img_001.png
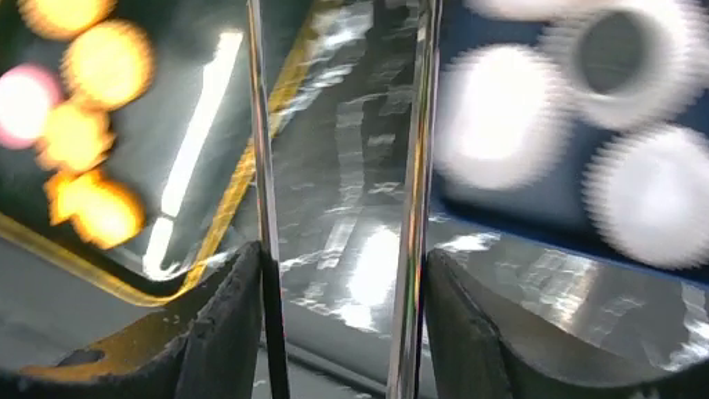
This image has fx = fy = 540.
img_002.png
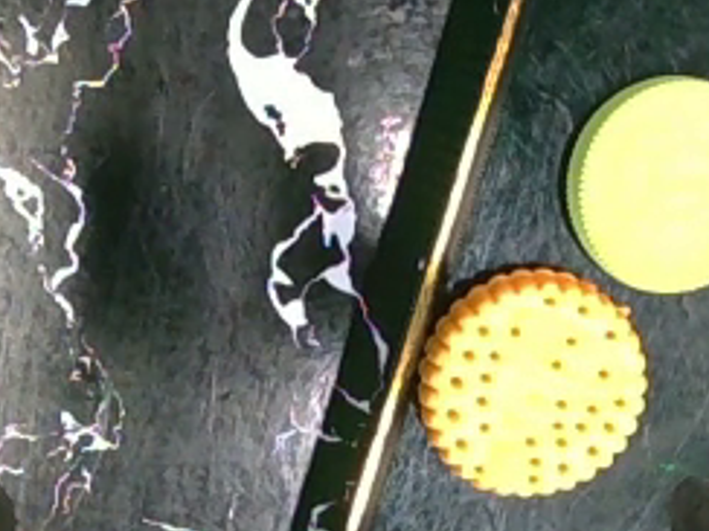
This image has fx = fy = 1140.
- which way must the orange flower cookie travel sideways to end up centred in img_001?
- right
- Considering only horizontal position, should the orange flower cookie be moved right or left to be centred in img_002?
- left
